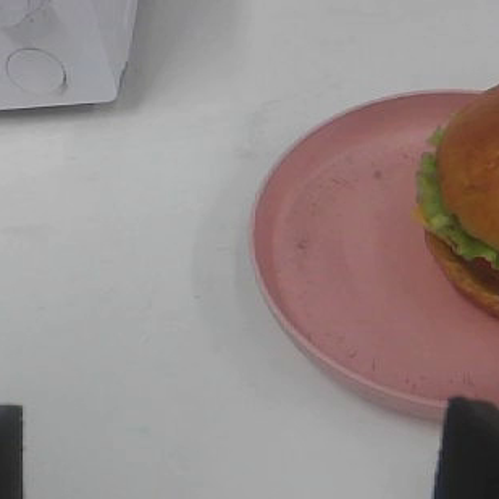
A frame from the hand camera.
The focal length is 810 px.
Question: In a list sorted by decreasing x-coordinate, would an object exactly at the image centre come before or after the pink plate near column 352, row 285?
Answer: after

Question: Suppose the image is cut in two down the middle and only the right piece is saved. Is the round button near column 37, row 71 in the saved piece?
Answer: no

